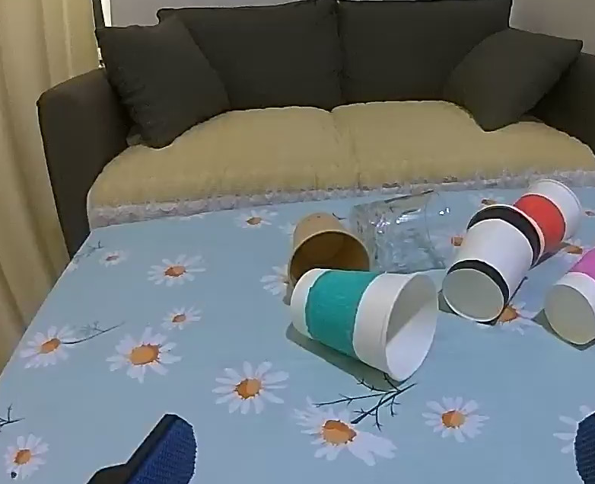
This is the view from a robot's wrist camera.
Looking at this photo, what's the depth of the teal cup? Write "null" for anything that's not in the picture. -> 29.9 cm.
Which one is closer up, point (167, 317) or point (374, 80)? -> Point (167, 317).
